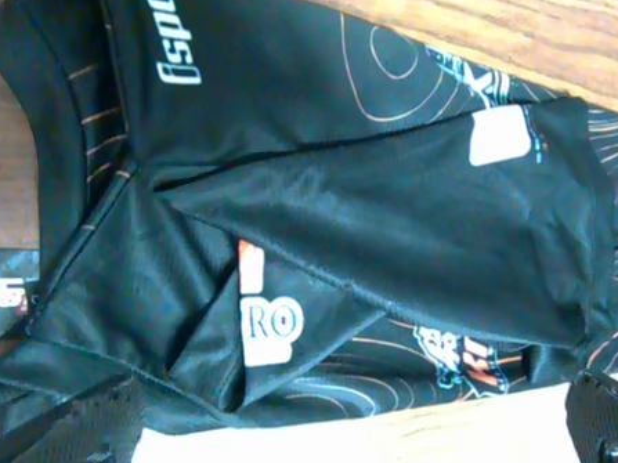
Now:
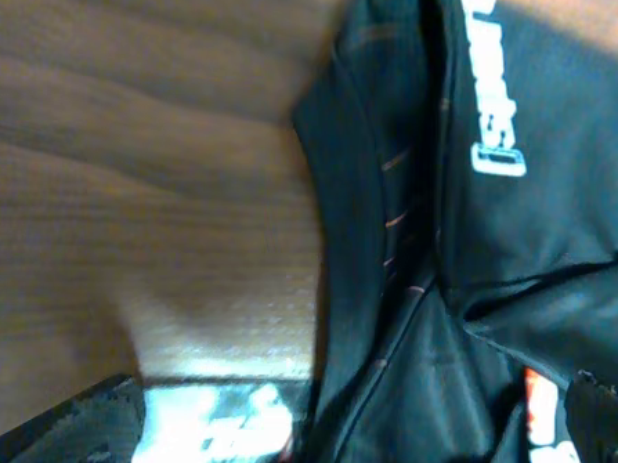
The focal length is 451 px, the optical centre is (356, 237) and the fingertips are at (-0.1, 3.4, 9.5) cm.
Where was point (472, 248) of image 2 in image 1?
[157, 136]
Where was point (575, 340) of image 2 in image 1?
[278, 213]
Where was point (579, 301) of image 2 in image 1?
[271, 181]
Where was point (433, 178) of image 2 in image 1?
[115, 84]
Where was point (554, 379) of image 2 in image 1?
[260, 244]
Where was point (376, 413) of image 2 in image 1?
[88, 266]
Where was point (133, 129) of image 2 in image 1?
out of view
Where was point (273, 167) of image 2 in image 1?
out of view
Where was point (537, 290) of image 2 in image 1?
[225, 170]
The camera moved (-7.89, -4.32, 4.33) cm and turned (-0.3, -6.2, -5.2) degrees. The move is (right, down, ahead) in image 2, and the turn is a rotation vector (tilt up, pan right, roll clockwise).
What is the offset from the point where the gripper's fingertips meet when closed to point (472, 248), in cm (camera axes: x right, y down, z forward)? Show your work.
Same point in image 1: (157, 136)
Lens distortion: small
Corrected for the turn = (157, 136) rotated by (0.3, 6.2, 5.2) degrees = (222, 123)
Parallax in x = 222 - 472 = -250 px
Pixels from centre = 222 - 356 = -134 px
Depth = (focal length × move right - pixels from centre × move ahead) / parallax = (451 × (-7.89) - (-134) × 4.33) / (-250) = (-3558.39 - (-580.22)) / (-250) = -2978.17 / (-250) = 11.9 cm
Right of the camera = (x - centre x) × depth / focal length = (472 - 356) × 11.9 / 451 = 3.1 cm
Down from the camera = (y - centre y) × depth / focal length = (248 - 237) × 11.9 / 451 = 0.3 cm
From the fingertips = (right, down, depth) - fingertips = (3.1, 0.3, 11.9) - (-0.1, 3.4, 9.5) = (3.2, -3.1, 2.4) cm
Is that point where the fingertips would close? no
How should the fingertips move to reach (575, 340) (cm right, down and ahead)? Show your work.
Same point in image 1: (278, 213)
Lens distortion: small
Corrected for the turn = (278, 213) rotated by (0.3, 6.2, 5.2) degrees = (330, 206)
Parallax in x = 330 - 575 = -245 px
Pixels from centre = 330 - 356 = -26 px
Depth = (focal length × move right - pixels from centre × move ahead) / parallax = (451 × (-7.89) - (-26) × 4.33) / (-245) = (-3558.39 - (-112.58)) / (-245) = -3445.81 / (-245) = 14.1 cm
Right of the camera = (x - centre x) × depth / focal length = (575 - 356) × 14.1 / 451 = 6.8 cm
Down from the camera = (y - centre y) × depth / focal length = (340 - 237) × 14.1 / 451 = 3.2 cm
From the fingertips = (right, down, depth) - fingertips = (6.8, 3.2, 14.1) - (-0.1, 3.4, 9.5) = (6.9, -0.2, 4.6) cm
Is that point where the fingertips would close? no
